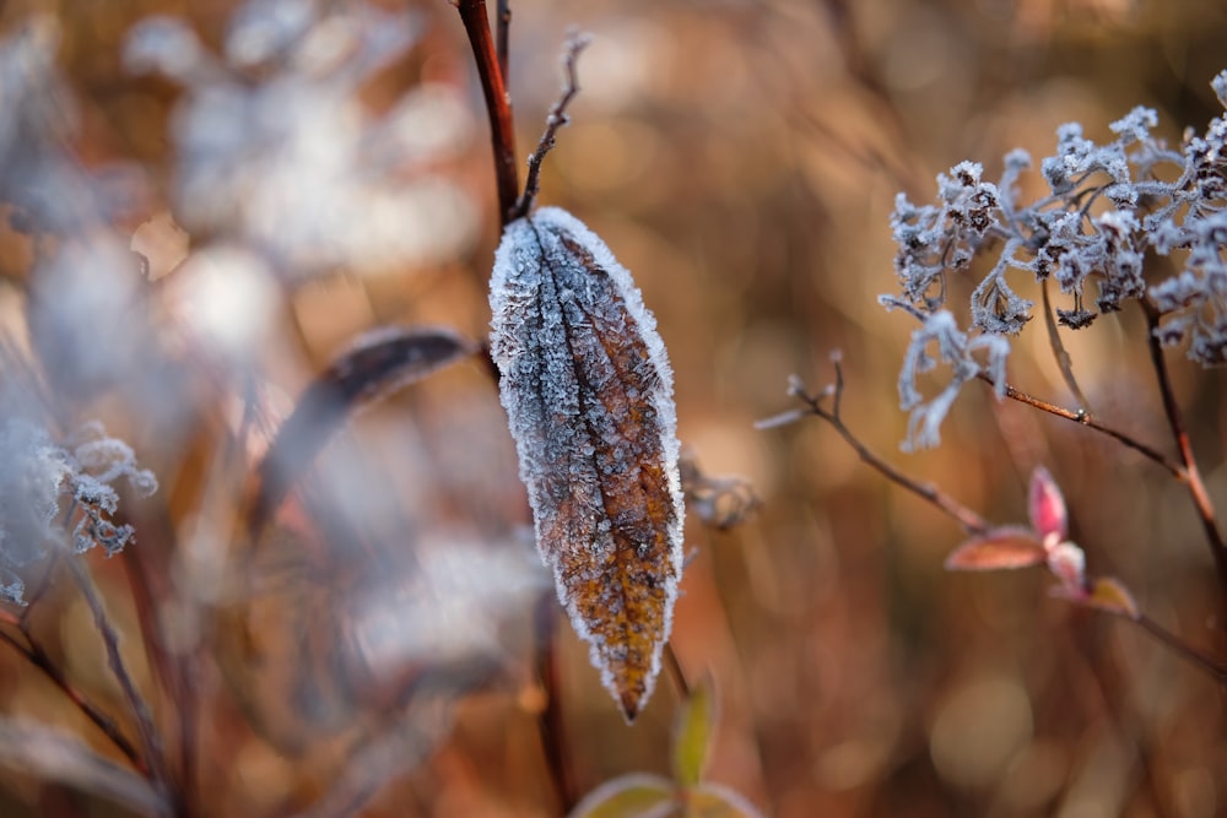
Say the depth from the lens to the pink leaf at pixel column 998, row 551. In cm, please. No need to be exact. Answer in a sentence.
The z-distance from the camera to the pink leaf at pixel column 998, row 551 is 19 cm.
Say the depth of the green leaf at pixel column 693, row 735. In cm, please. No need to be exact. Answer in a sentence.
The z-distance from the camera to the green leaf at pixel column 693, row 735 is 19 cm.
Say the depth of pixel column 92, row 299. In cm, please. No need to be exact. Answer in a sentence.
The z-distance from the camera to pixel column 92, row 299 is 24 cm.
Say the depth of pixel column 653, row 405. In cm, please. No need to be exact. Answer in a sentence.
The z-distance from the camera to pixel column 653, row 405 is 16 cm.
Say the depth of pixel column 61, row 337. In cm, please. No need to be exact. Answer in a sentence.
The z-distance from the camera to pixel column 61, row 337 is 24 cm.
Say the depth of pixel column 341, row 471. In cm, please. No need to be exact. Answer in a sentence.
The z-distance from the camera to pixel column 341, row 471 is 26 cm.
